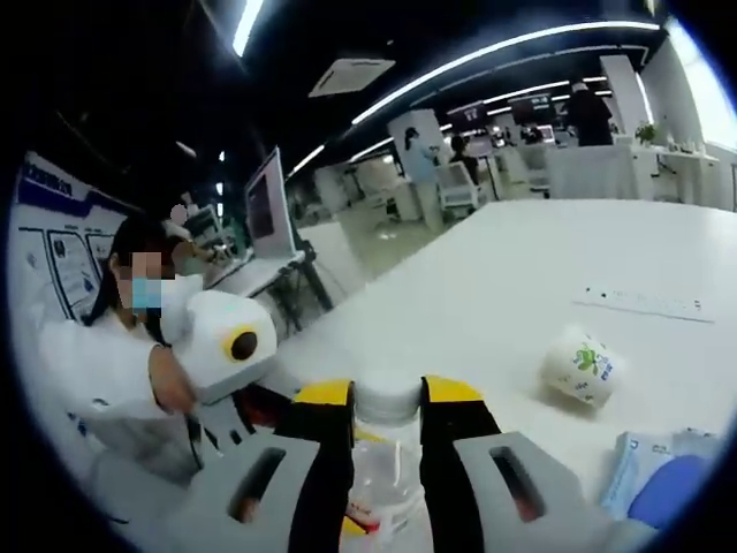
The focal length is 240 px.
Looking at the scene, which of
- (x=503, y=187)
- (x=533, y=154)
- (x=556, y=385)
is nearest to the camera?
(x=556, y=385)

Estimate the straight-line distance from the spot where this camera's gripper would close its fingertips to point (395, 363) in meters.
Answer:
0.222

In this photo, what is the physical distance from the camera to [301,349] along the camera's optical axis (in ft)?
1.466

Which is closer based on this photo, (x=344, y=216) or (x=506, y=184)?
(x=506, y=184)

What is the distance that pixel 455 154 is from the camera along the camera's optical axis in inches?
97.69

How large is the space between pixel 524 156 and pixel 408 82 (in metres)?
2.601

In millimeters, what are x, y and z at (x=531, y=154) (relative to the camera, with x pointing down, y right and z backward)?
(-1221, 1597, -2050)

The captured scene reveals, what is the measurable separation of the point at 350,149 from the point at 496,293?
4.898 m

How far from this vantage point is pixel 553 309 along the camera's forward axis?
0.296 metres

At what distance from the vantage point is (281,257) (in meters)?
0.542

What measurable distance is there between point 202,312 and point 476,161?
3042mm

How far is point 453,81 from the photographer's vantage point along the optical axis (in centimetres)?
357.2

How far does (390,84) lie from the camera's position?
10.991 ft

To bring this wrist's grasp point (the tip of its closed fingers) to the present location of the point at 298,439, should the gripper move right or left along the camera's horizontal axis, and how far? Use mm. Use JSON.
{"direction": "left", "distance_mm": 36}

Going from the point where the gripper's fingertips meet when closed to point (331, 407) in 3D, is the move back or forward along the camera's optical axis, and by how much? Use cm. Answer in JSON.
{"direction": "back", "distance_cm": 5.1}

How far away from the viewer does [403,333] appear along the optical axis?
395mm

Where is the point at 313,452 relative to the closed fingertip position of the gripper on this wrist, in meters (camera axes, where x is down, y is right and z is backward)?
(-0.006, -0.030, 0.077)

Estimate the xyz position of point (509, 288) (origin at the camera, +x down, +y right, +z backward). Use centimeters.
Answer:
(3.5, 22.5, -39.0)

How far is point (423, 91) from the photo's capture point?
383.2cm

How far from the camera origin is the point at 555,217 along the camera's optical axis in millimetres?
585

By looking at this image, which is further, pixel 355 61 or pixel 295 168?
pixel 295 168

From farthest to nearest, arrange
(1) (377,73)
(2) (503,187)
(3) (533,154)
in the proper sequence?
(2) (503,187) → (1) (377,73) → (3) (533,154)

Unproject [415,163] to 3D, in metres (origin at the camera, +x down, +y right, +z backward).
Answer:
(-1.597, 0.494, -3.423)

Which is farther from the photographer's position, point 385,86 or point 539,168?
point 385,86

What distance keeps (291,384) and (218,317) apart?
29.5cm

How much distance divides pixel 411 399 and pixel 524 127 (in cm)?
345.5

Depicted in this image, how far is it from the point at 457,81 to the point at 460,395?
5327mm
